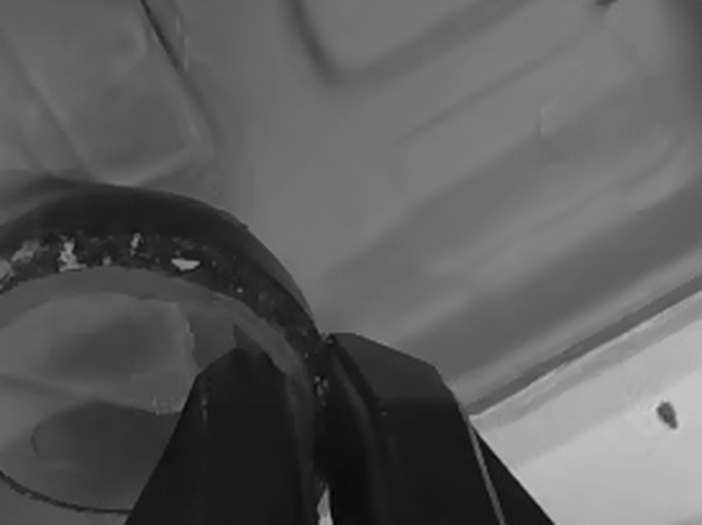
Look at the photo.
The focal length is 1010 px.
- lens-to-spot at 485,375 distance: 5.1 inches
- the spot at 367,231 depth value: 4.7 inches
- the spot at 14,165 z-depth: 4.2 inches
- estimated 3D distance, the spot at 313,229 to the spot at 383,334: 0.6 inches
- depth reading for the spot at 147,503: 2.8 inches
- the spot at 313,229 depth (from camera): 4.7 inches
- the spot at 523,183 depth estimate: 4.9 inches
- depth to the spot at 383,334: 4.9 inches
